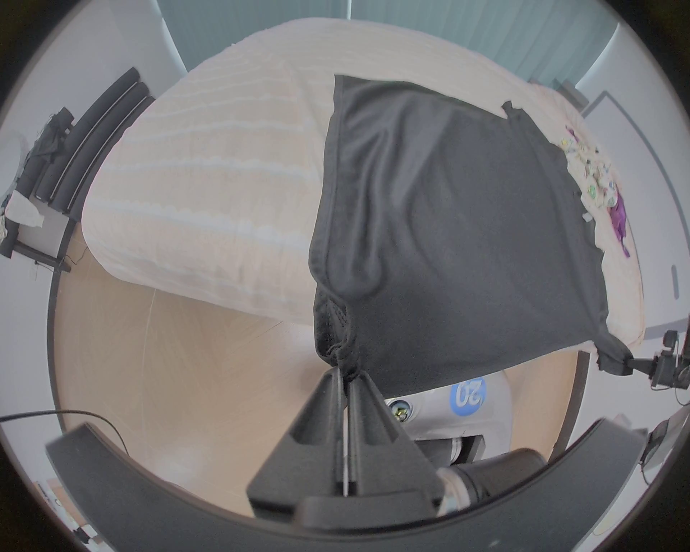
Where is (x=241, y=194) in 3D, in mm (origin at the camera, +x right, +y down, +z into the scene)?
(-109, -86, 175)

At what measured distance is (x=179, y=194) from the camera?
171 mm

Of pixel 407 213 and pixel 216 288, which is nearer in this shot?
pixel 407 213

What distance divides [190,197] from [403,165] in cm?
24.9

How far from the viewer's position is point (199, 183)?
0.176 meters

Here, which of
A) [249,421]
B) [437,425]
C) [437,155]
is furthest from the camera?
[249,421]

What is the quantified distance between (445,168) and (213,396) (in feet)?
2.830

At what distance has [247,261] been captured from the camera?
172 mm

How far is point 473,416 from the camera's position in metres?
0.285

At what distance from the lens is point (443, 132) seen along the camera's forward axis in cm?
19.5

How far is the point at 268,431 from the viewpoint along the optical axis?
495mm

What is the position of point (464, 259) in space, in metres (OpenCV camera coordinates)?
(0.124, -0.017, 0.172)

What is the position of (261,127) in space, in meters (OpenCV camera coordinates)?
(-0.113, -0.203, 0.200)

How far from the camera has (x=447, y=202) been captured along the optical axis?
0.178 metres

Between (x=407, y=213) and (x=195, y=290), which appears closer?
(x=407, y=213)

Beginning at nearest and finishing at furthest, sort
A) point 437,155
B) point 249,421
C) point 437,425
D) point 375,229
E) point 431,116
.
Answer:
point 375,229 < point 437,155 < point 431,116 < point 437,425 < point 249,421

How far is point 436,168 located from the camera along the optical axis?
182 millimetres

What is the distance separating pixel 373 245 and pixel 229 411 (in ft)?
2.398

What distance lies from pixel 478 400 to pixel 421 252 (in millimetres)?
374

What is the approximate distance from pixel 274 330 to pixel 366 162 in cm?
54.8

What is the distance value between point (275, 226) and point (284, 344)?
491 mm

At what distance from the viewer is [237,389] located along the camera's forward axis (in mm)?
516
